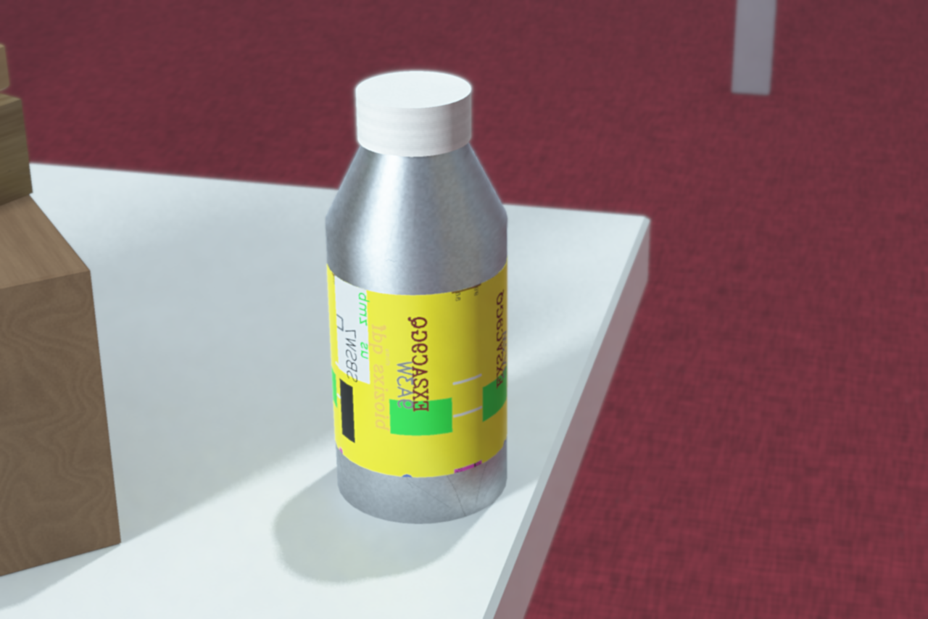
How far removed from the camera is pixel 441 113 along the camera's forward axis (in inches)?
17.12

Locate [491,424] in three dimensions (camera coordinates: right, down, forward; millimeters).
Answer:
(7, 31, 473)

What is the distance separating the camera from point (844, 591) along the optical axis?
1.761 m

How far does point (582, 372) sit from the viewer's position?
21.83 inches

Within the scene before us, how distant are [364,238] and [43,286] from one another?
0.266ft

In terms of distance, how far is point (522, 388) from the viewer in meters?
0.545

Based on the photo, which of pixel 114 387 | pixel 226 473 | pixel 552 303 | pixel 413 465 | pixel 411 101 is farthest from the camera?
pixel 552 303

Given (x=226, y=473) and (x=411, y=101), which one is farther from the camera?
(x=226, y=473)

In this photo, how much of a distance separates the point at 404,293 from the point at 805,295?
2012 millimetres

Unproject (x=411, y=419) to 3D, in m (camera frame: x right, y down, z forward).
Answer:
(-0.014, 0.029, 0.460)

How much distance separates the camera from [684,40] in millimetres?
3483

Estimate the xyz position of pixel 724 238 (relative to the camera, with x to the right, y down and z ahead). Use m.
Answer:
(0.389, -0.106, 2.576)

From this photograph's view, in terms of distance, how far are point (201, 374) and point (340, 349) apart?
105mm

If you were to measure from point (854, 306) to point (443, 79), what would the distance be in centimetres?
198.4

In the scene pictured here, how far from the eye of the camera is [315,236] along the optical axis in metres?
0.656

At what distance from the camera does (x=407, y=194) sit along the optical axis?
44.0 centimetres

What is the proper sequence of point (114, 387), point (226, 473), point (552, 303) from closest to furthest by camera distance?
point (226, 473)
point (114, 387)
point (552, 303)

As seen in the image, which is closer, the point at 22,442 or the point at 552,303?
the point at 22,442

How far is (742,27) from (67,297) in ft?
9.193

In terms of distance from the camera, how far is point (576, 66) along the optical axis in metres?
3.335

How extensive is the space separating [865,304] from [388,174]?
2.009 meters

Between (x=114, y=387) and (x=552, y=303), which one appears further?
(x=552, y=303)

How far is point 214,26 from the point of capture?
11.813ft
